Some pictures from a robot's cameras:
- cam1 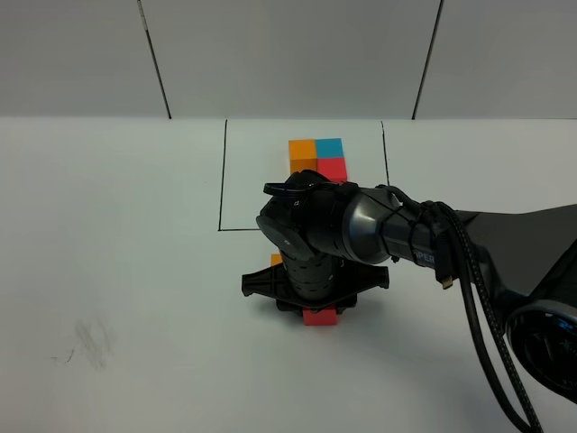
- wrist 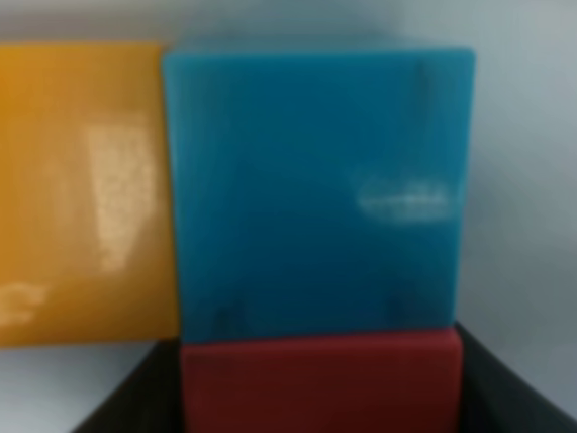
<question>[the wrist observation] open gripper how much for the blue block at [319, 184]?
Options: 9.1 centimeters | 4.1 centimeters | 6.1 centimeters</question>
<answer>4.1 centimeters</answer>
